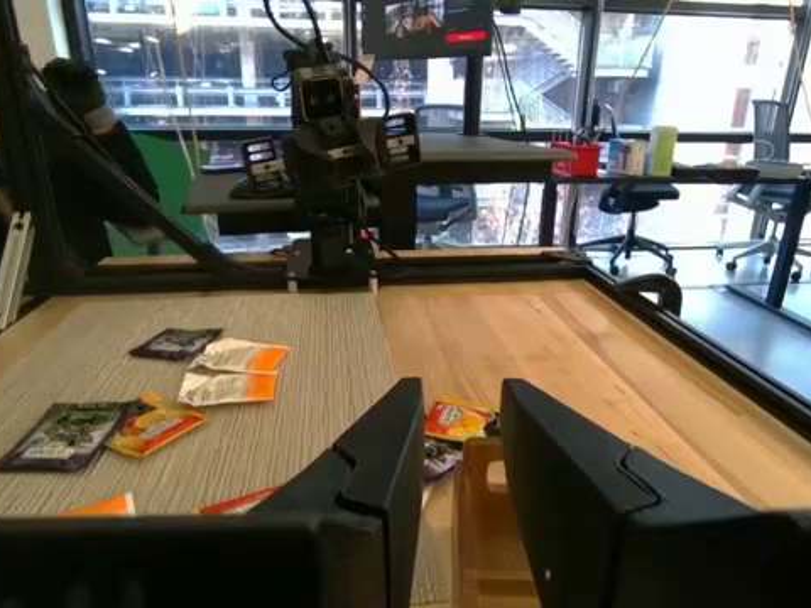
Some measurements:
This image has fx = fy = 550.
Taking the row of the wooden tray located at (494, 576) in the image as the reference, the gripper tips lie above it.
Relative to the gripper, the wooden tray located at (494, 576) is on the right.
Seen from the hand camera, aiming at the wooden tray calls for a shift down.
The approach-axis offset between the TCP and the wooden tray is 3.8 inches.
